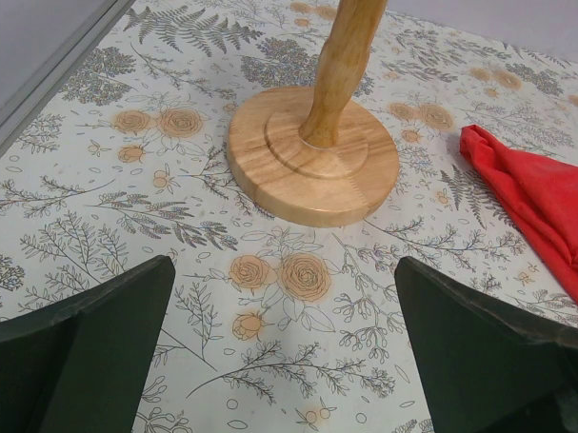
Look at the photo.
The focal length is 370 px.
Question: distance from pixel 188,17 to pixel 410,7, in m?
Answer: 0.329m

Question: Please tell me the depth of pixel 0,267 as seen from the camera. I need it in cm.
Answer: 23.5cm

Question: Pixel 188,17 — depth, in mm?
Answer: 438mm

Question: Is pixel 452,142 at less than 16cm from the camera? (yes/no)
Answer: no

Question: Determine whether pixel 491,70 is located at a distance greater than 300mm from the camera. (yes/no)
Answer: yes

